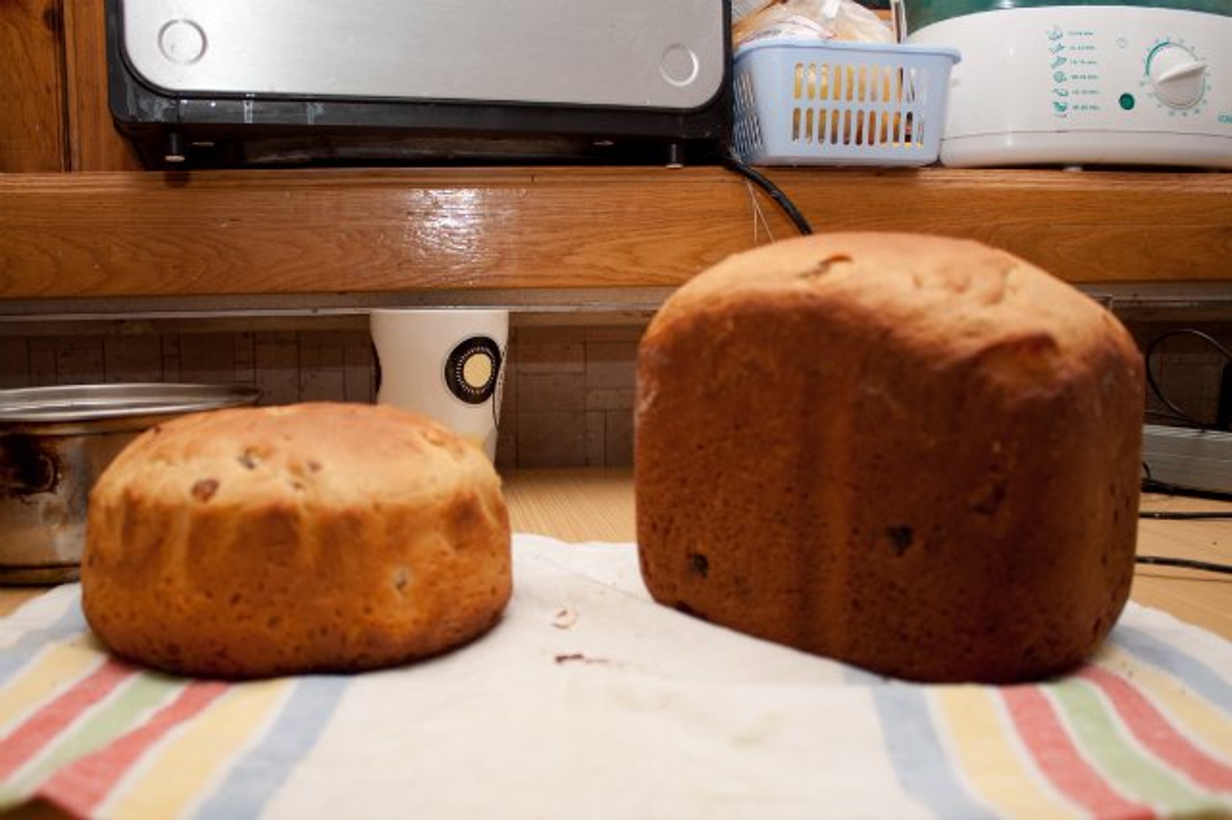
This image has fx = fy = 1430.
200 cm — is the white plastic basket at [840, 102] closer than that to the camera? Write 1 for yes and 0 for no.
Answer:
1
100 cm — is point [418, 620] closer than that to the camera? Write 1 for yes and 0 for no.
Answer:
1
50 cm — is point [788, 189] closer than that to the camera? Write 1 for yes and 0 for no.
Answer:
0
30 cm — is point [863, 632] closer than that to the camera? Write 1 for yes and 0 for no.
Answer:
0
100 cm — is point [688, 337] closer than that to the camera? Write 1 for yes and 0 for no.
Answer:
1
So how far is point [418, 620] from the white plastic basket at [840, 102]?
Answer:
It comes to 49.8 cm.
